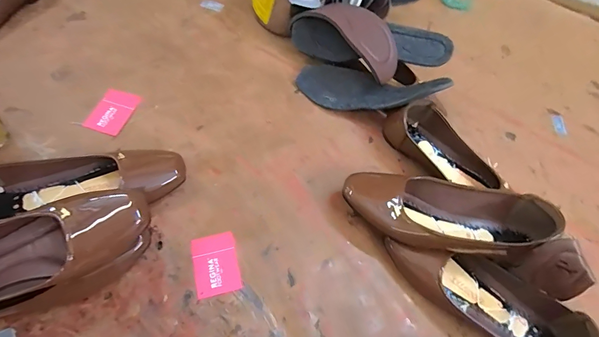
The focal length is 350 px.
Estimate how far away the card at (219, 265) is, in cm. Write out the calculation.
Edge pixels: (210, 235), (220, 294)
Physical span ~ 7.5 cm
Span in pixels = sqrt((220 - 210)**2 + (294 - 235)**2) = 60 px
Distance from the camera = focal length * physical span / span in pixels = 350 * 7.5 / 60 = 43.8 cm
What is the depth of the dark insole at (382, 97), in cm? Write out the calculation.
Edge pixels: (300, 72), (447, 88)
Physical span ~ 22.8 cm
Span in pixels = sqrt((447 - 300)**2 + (88 - 72)**2) = 148 px
Distance from the camera = focal length * physical span / span in pixels = 350 * 22.8 / 148 = 53.9 cm
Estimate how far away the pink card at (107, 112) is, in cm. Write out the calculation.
Edge pixels: (126, 91), (98, 131)
Physical span ~ 7.3 cm
Span in pixels = sqrt((126 - 98)**2 + (131 - 91)**2) = 49 px
Distance from the camera = focal length * physical span / span in pixels = 350 * 7.3 / 49 = 52.1 cm
